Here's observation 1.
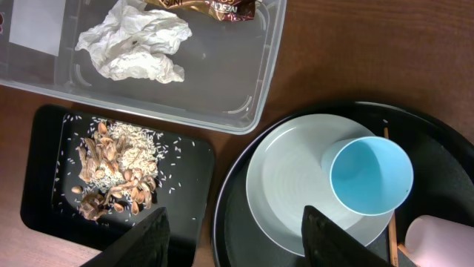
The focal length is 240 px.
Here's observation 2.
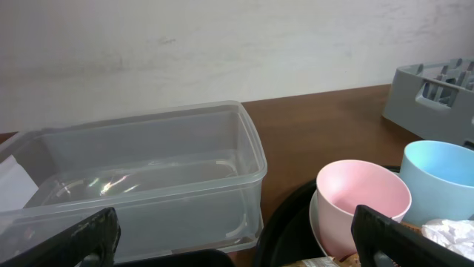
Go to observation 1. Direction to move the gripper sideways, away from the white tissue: right.
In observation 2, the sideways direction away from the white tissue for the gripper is left.
